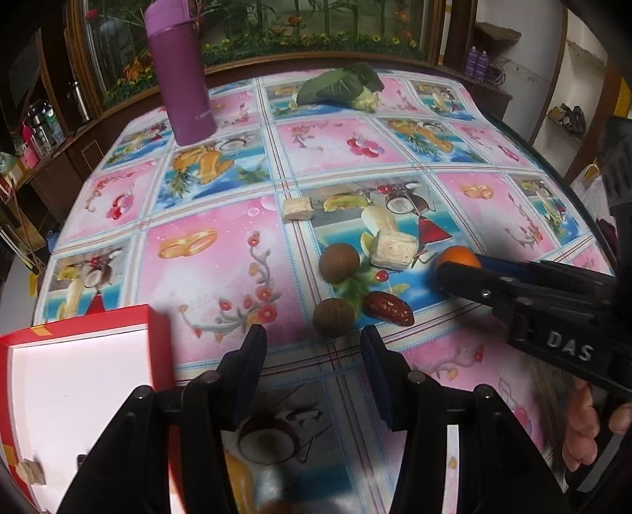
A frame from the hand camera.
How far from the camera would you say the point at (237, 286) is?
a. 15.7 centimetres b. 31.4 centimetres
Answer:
a
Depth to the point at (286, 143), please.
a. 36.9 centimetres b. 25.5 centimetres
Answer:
b
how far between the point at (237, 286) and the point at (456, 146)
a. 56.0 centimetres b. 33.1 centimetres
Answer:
b
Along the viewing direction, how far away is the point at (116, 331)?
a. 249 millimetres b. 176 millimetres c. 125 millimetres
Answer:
c
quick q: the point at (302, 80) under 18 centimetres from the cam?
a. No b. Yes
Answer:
a
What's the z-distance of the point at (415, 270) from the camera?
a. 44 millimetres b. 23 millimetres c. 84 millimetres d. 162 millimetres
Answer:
d
